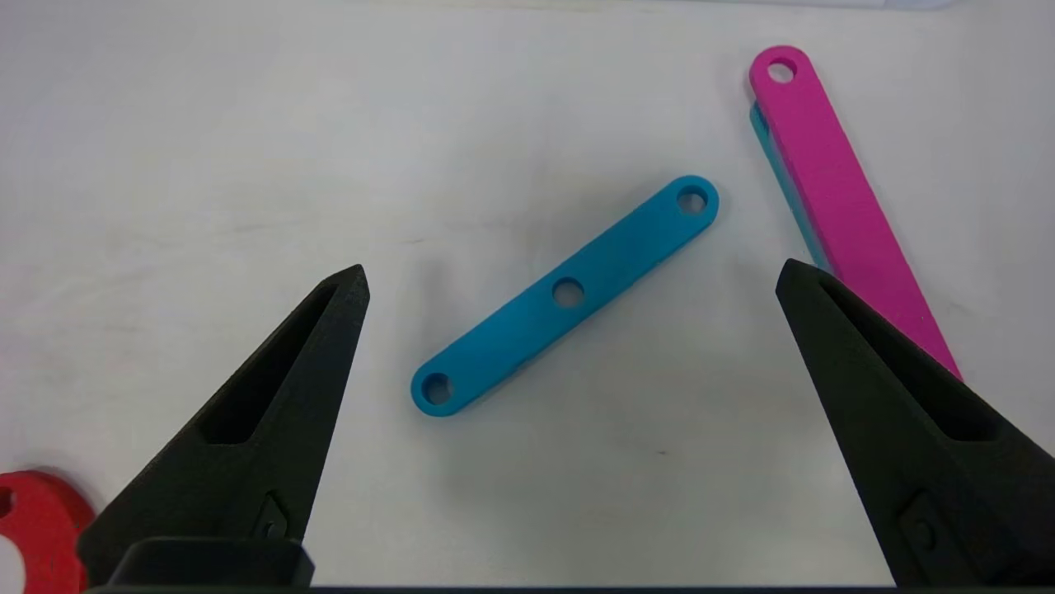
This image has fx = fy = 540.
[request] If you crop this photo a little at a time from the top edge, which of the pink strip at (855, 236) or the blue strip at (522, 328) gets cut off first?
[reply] the pink strip
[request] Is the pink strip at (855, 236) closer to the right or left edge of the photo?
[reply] right
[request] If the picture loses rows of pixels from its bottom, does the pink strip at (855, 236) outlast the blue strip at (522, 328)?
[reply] yes
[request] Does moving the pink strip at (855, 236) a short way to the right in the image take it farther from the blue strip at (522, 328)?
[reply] yes
